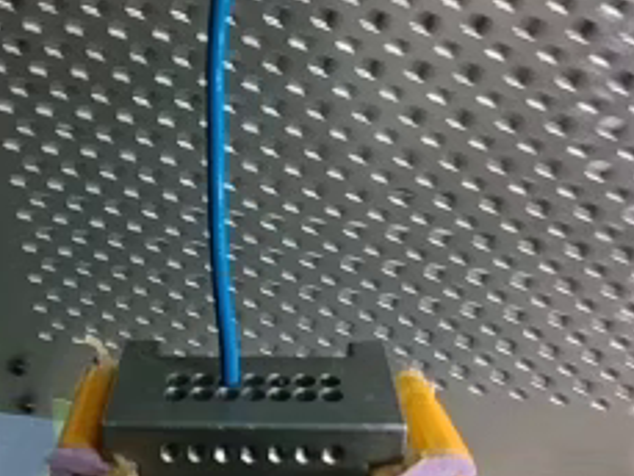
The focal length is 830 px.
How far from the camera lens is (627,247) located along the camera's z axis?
0.393 m

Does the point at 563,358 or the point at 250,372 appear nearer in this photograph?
the point at 250,372

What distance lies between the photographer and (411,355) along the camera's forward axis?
436 mm

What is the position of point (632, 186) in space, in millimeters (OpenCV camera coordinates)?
(134, -22, 372)

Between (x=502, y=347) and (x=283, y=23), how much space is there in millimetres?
196

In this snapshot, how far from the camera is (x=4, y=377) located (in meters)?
0.486

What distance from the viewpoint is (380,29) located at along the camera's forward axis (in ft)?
1.150

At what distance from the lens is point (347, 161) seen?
0.383 metres

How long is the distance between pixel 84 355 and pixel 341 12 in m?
0.246

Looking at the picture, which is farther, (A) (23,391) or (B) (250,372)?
(A) (23,391)

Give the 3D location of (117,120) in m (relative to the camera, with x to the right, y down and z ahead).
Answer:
(-0.093, -0.055, 0.386)

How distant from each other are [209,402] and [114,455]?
15mm

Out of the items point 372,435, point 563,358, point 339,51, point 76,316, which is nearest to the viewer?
point 372,435

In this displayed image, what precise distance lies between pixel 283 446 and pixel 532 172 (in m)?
0.285

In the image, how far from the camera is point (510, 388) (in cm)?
43.9

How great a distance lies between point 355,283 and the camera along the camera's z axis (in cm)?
41.7

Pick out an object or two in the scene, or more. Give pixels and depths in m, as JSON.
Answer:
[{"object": "connector", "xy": [250, 413], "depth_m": 0.113}]

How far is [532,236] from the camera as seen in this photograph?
1.282 ft
